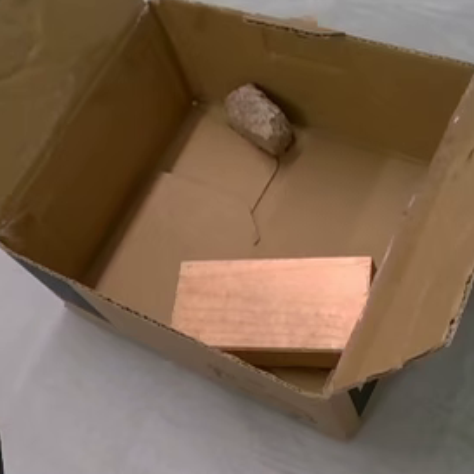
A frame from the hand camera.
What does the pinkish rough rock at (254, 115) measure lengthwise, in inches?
Estimated 2.4 inches.
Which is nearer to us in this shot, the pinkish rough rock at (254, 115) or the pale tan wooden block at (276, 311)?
The pale tan wooden block, I think.
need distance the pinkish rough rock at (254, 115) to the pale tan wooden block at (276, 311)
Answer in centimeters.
Estimated: 15.8 centimeters.
